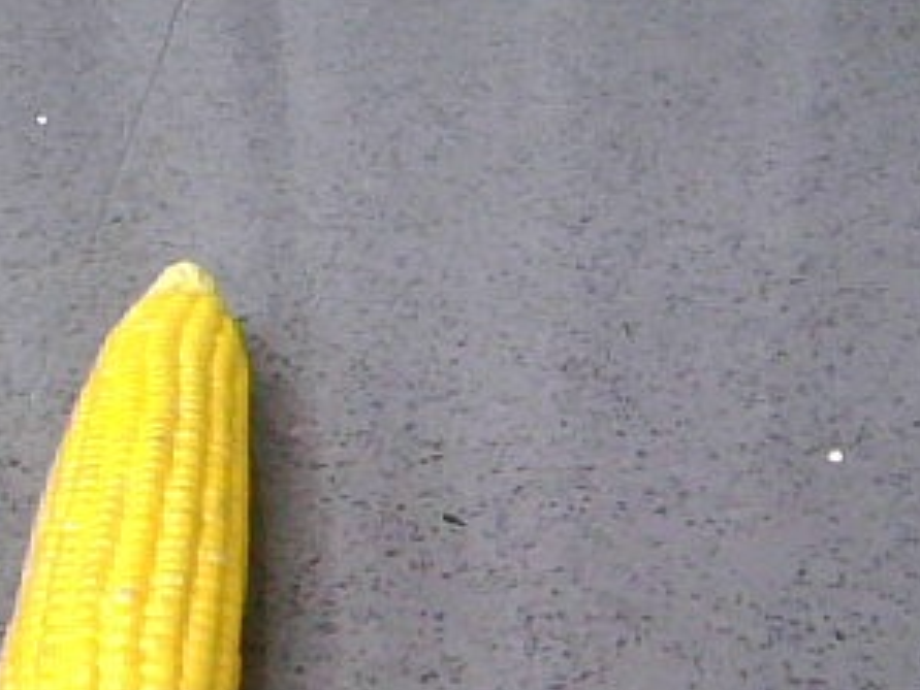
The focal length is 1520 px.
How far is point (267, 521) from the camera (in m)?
0.399
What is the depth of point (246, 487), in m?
0.373
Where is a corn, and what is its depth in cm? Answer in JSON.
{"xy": [122, 666], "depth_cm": 30.0}
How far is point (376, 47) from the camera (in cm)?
62.7
